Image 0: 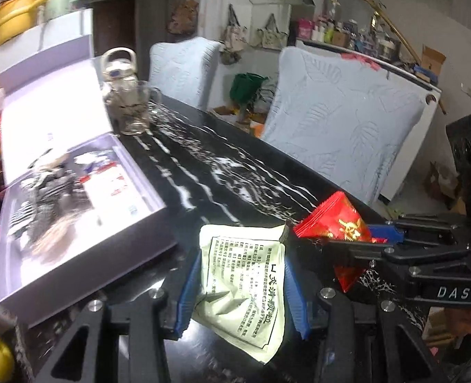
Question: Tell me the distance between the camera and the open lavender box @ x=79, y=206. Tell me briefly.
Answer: That's 23.7 cm.

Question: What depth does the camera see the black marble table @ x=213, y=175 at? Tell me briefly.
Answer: 32.3 cm.

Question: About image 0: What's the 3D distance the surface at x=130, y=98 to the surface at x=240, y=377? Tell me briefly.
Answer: ~48.8 cm

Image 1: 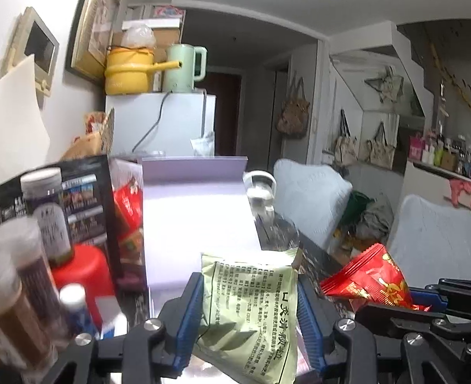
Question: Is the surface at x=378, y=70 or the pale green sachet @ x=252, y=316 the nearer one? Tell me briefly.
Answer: The pale green sachet @ x=252, y=316 is nearer.

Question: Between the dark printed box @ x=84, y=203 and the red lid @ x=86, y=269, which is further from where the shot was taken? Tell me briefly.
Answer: The dark printed box is the more distant one.

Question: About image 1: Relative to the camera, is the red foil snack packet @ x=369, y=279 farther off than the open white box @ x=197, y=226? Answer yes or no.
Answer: no

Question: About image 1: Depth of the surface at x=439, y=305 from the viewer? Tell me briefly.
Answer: About 10.1 cm.

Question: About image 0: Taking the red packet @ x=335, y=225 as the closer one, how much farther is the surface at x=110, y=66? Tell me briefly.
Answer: It's 25.0 cm farther away.

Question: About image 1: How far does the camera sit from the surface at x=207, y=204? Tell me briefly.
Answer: Looks like 49.1 cm.

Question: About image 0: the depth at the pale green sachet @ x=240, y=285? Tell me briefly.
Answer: That's 10.3 cm.

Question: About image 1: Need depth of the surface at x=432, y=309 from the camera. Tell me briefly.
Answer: That's 10.2 cm.

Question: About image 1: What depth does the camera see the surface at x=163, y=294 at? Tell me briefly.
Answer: Looks like 37.1 cm.

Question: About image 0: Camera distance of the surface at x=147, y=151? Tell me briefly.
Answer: The surface at x=147, y=151 sits about 37.0 cm away.

